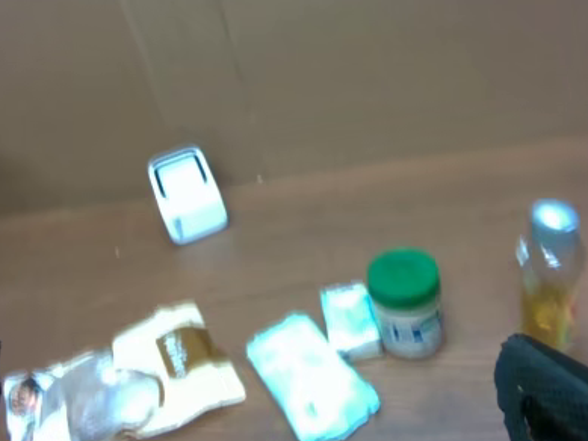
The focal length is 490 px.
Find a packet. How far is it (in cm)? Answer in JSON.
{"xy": [328, 400], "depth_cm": 43.0}
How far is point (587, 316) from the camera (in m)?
0.458
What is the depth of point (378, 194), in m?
0.711
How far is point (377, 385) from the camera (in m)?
0.451
